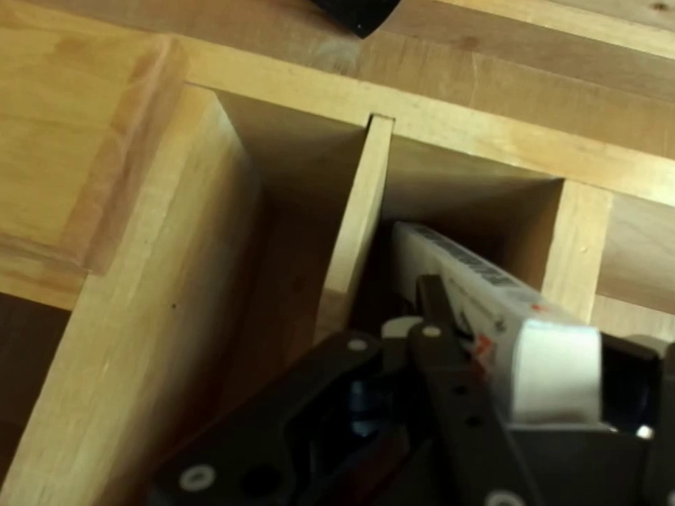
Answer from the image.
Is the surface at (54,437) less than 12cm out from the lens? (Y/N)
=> N
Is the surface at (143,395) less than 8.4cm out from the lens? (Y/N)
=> N
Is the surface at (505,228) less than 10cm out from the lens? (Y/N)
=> N
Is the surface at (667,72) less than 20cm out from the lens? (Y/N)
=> N
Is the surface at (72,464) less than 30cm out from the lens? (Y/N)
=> Y
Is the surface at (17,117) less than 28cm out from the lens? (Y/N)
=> Y
